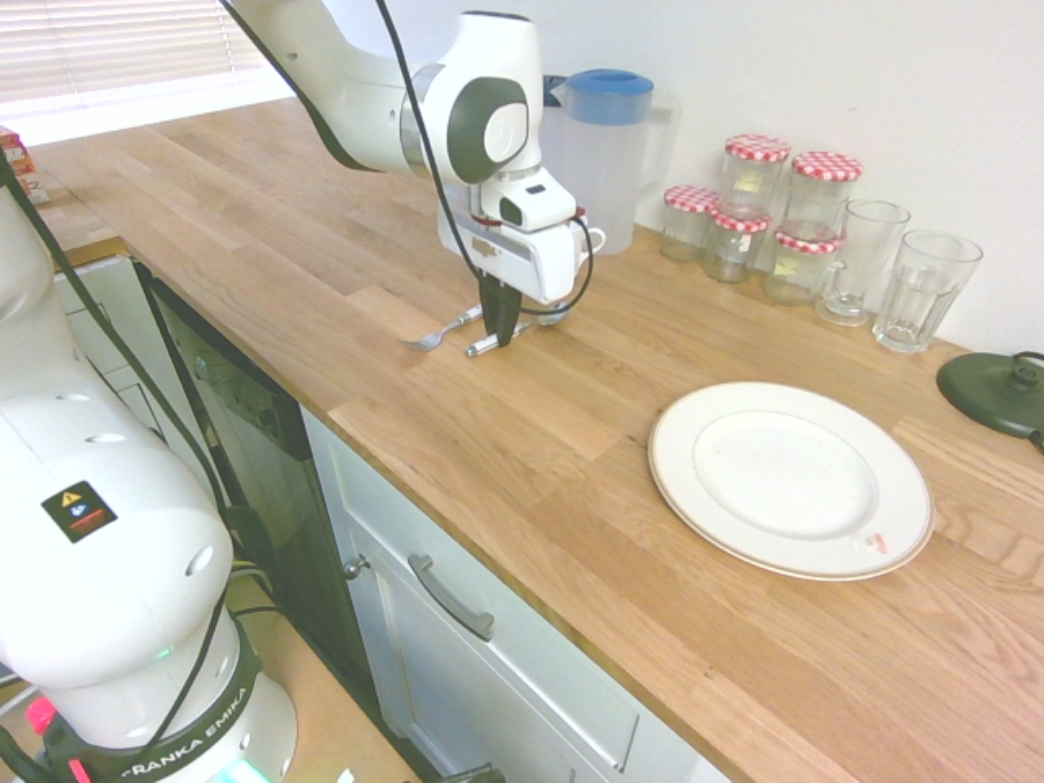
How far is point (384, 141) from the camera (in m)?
0.539
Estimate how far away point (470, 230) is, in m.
0.711
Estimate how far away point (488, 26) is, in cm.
54.3
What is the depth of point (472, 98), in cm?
50.6
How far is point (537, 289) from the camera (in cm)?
65.7
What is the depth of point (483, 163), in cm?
53.1
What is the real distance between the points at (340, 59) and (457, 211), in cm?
22.5
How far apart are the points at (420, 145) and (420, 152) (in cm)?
0.6
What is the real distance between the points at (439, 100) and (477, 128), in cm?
3.6
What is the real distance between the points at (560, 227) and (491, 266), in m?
0.102
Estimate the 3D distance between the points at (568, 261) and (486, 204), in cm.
9.8
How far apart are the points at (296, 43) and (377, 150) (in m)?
0.104
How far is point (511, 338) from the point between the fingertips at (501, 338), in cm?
1.6
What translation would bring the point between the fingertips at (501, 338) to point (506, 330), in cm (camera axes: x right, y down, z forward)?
0.7, -0.7, -2.8
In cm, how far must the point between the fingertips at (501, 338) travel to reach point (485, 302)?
5.1
